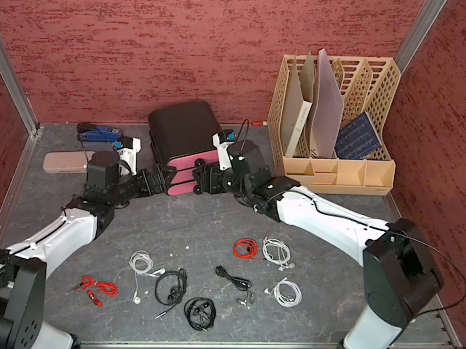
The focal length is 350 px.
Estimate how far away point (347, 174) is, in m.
1.05
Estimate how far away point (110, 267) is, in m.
0.91
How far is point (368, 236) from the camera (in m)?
0.50
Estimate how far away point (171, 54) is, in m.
1.04
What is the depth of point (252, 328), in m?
0.82
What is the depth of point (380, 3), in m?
0.93
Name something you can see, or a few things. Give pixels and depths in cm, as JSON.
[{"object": "translucent grey folder", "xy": [326, 119], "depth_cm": 104.5}, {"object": "beige file organizer", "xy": [327, 119], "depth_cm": 104.0}, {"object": "dark blue notebook", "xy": [357, 138], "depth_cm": 103.9}, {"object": "beige paper folder", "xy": [302, 75], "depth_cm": 105.3}]
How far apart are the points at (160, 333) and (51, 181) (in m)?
0.56
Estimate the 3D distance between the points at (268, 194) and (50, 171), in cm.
74.1
